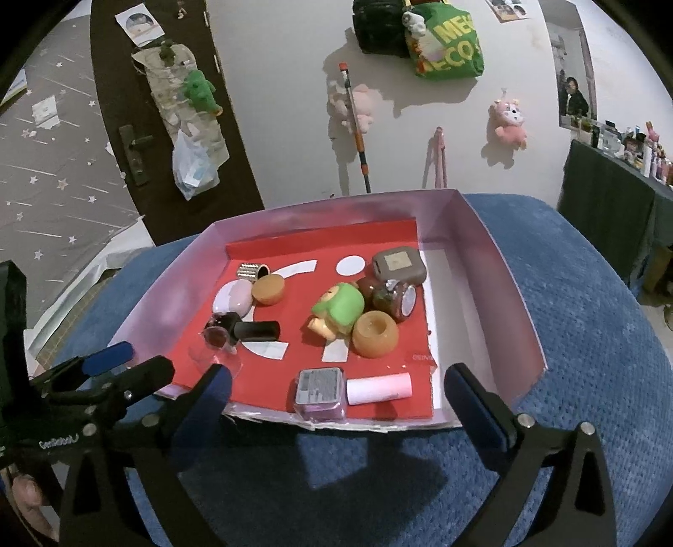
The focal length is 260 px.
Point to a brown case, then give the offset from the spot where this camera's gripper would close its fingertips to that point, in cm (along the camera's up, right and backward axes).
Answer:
(398, 265), offset (6.1, 5.5, -10.5)

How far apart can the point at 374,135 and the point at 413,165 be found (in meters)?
0.250

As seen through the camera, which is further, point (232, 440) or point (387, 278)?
point (387, 278)

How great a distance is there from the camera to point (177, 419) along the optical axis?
0.064 metres

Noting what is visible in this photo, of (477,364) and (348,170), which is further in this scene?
(348,170)

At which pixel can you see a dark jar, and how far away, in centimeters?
(391, 296), 19.9 centimeters

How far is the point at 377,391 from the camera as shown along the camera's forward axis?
15.2cm

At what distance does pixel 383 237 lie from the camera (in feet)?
0.947

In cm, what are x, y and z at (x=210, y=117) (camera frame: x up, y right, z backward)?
(83.4, -60.8, -91.3)

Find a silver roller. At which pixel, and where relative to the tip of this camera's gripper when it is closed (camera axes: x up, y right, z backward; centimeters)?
[253, 269], offset (6.1, -9.5, -14.8)

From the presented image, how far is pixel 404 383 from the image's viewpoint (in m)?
0.151

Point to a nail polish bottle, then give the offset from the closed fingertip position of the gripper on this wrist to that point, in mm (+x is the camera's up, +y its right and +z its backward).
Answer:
(322, 391), offset (-26, -10, -25)

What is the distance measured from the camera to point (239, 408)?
17.5 cm

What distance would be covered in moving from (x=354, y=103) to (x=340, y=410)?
47.09 inches

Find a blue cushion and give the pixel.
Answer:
[588, 357]

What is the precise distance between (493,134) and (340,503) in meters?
1.415

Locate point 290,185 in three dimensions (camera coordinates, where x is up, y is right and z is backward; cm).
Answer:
(62.6, -27.7, -140.5)

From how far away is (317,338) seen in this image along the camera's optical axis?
0.219 m

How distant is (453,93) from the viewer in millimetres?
837

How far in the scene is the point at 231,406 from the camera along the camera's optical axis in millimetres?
178

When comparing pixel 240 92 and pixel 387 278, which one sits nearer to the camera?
pixel 387 278

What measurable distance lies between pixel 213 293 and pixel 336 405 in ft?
0.759
